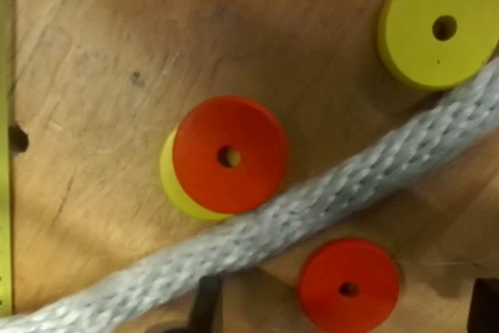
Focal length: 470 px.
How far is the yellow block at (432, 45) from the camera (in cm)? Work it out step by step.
Physical size ≈ 3.6 cm
Edge pixels: (378, 45), (496, 45)
Size in the image = 496 − 378 = 118 px
Depth = focal length × physical size ÷ size in the image = 470 × 3.6 ÷ 118 = 14.3 cm
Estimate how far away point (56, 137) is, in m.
0.164
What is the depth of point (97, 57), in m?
0.157
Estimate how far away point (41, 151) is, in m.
0.166
